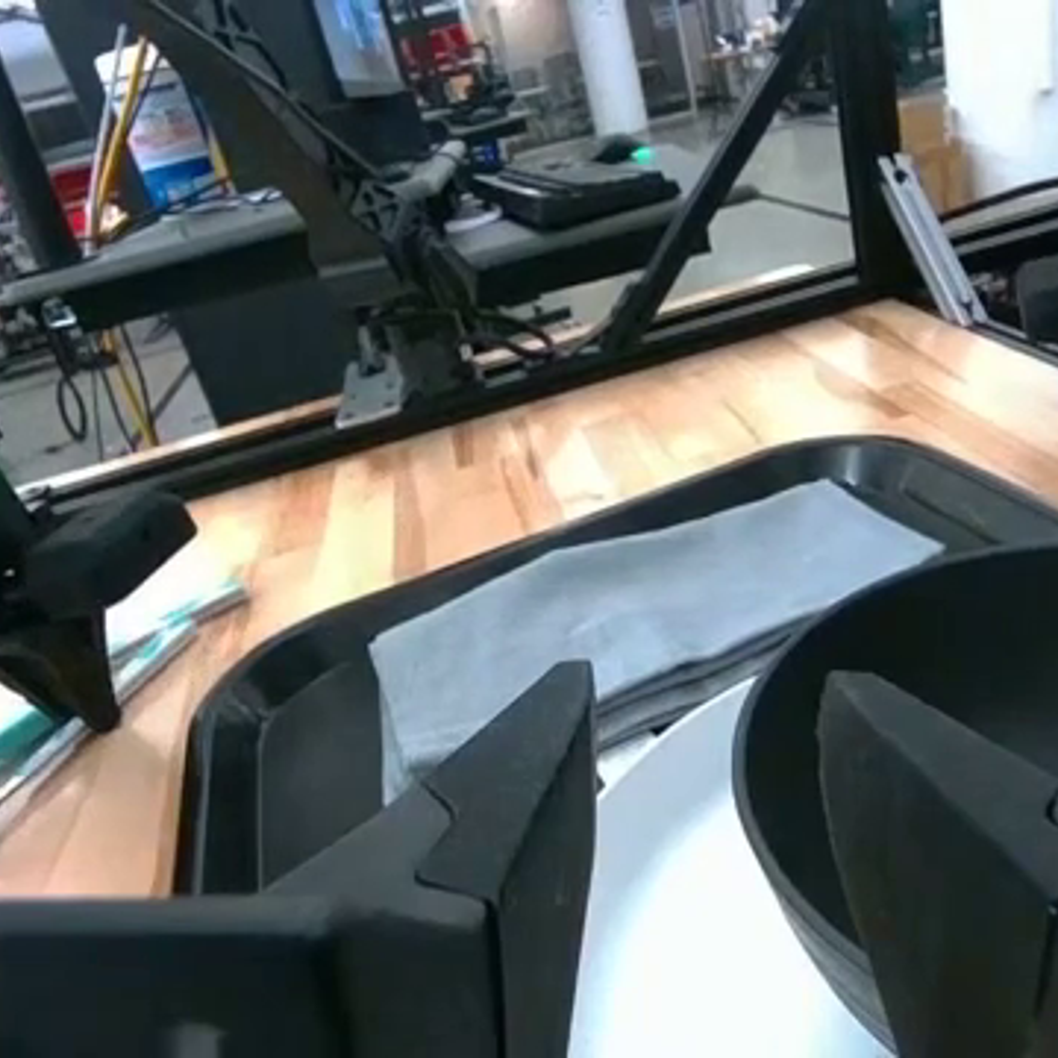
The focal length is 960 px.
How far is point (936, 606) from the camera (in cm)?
25.3
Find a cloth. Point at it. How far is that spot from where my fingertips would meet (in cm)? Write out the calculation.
Where the fingertips would meet: at (710, 704), depth: about 11.0 cm
Cloth: at (668, 603), depth: about 39.7 cm
Forward = object depth - fingertip depth = 39.7 - 11.0 = 28.7 cm
Right of the fingertips: about 0.9 cm
Down from the fingertips: about 0.9 cm
Straight-line distance = sqrt(forward^2 + right^2 + down^2) = sqrt(28.7^2 + 0.9^2 + 0.9^2) = 28.7 cm
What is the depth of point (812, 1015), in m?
0.230
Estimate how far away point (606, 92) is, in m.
3.877
